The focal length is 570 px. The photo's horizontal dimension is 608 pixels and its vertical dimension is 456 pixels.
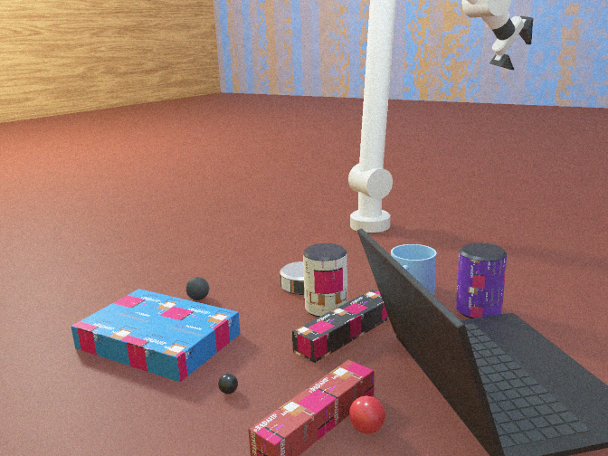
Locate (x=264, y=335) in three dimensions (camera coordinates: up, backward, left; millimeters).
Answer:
(-172, -911, 63)

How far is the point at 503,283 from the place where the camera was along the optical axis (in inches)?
36.42

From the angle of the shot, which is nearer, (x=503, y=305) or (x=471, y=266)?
(x=471, y=266)

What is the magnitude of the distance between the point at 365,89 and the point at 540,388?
0.78 meters

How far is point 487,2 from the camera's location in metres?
1.27

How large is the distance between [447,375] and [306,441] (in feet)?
0.59

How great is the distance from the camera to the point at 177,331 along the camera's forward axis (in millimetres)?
848

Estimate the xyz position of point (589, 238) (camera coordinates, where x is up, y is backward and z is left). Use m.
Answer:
(-0.023, -1.270, -0.629)

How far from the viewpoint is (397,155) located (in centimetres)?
219.0

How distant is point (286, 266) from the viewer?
1089 mm

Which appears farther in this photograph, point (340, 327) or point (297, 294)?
point (297, 294)

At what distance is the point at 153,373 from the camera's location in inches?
32.06

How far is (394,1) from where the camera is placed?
1.23m

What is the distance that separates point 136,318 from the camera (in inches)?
35.21

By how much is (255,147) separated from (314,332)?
1.71 metres

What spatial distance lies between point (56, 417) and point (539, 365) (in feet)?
2.12

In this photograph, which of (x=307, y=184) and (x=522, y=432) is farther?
(x=307, y=184)
